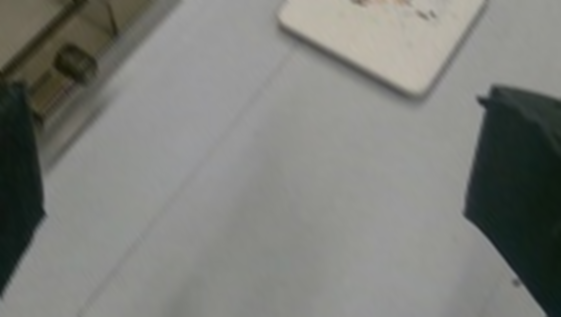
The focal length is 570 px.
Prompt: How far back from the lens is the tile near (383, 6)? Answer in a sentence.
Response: The camera is 20.1 cm from the tile near (383, 6).

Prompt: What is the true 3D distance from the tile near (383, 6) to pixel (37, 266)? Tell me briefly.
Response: Somewhere around 14.2 cm.

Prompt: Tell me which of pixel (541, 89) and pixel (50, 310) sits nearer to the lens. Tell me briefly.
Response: Pixel (50, 310).

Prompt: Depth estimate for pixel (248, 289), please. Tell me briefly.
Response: 16.0 cm or so.

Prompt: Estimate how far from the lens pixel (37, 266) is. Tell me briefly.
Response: Maybe 15.9 cm.

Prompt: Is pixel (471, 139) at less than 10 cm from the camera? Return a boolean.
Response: False

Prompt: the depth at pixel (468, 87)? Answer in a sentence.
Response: The camera is 19.6 cm from pixel (468, 87).

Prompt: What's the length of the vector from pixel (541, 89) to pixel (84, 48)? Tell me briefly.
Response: About 15.2 cm, straight-line.

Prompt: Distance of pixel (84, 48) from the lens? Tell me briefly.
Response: 18.1 cm from the camera.

